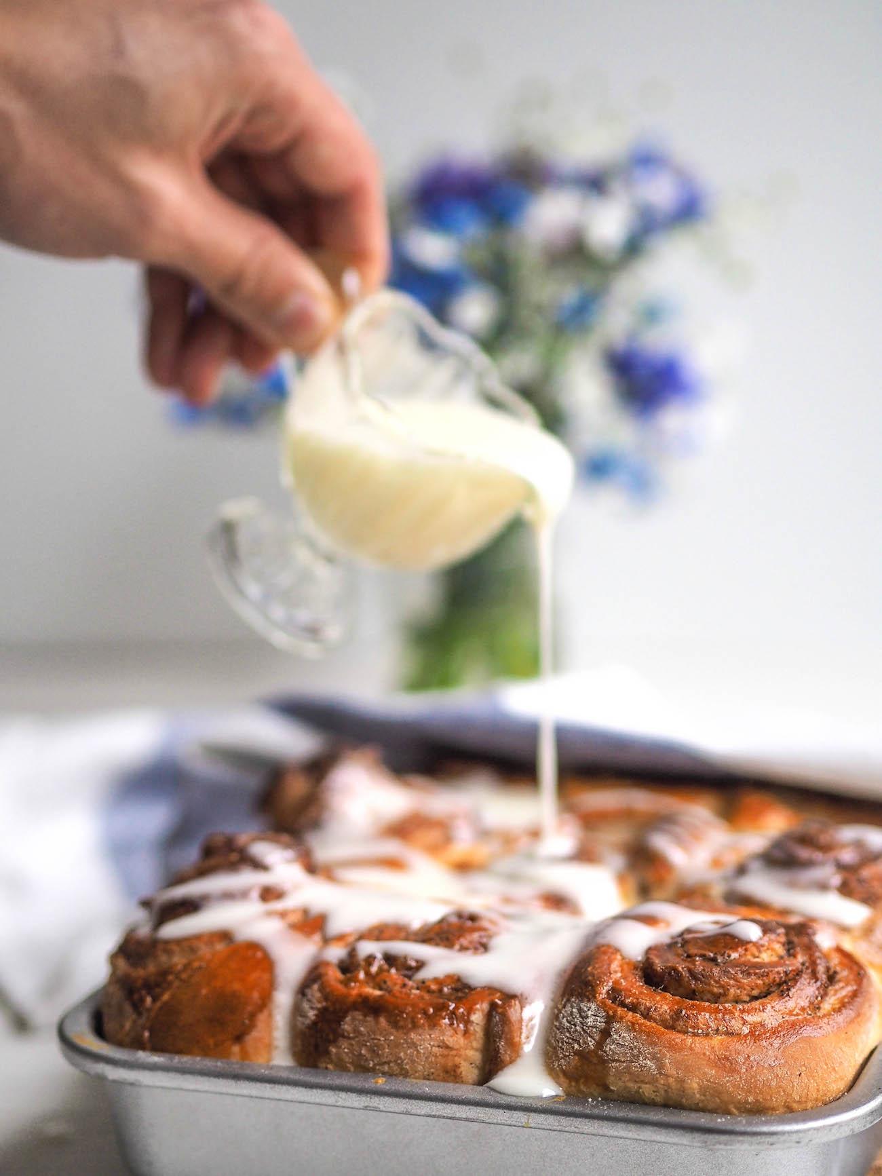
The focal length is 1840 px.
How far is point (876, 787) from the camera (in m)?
0.576
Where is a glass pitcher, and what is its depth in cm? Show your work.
Position in the image: (381, 473)
Endpoints: (240, 611), (494, 367)
Span in pixels = √((494 - 240)² + (611 - 367)²) = 352 px
Actual span ≈ 10.7 cm
Depth = focal length × actual span / span in pixels = 1840 × 10.7 / 352 = 55.9 cm
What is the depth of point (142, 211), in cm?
55.5
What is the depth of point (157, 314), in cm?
69.0
